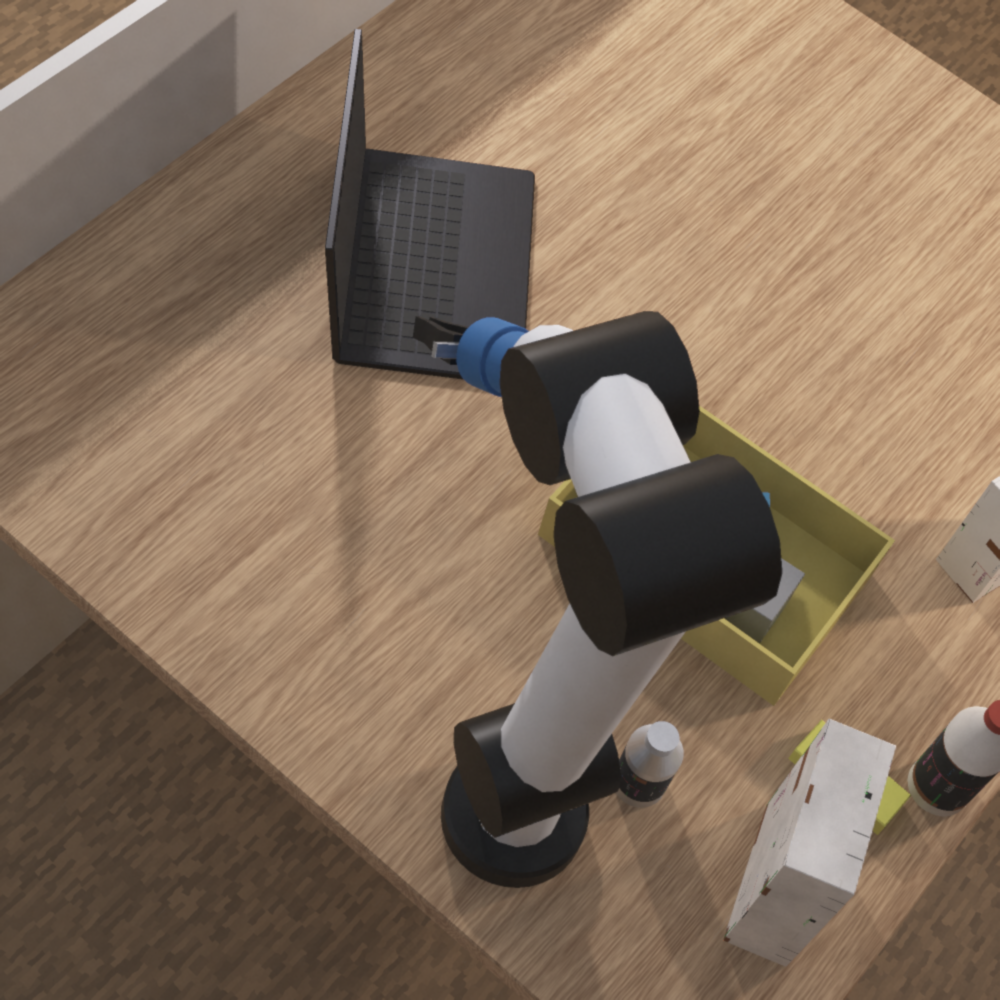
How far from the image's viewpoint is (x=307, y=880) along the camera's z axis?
2547 millimetres

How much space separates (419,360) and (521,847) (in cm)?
56.8

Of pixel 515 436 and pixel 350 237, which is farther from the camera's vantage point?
pixel 350 237

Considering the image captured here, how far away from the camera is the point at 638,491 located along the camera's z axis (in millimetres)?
1149

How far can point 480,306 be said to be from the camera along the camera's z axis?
6.545 ft

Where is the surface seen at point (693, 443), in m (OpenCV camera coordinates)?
(0.209, -0.061, 1.932)

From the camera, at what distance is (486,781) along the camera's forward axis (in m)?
1.532

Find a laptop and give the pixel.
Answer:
(419,245)

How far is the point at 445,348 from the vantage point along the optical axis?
142.8 cm

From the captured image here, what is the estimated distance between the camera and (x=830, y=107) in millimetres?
2246

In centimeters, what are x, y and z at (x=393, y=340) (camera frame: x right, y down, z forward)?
(-11.7, -17.5, 195.4)

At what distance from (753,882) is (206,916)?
1112 millimetres

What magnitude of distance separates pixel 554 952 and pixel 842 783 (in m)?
0.317

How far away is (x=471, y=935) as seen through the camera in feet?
5.376

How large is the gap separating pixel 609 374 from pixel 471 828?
552 mm

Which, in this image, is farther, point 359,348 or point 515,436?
point 359,348

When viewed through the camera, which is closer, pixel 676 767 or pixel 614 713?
pixel 614 713

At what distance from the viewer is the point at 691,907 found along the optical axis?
168.1 cm
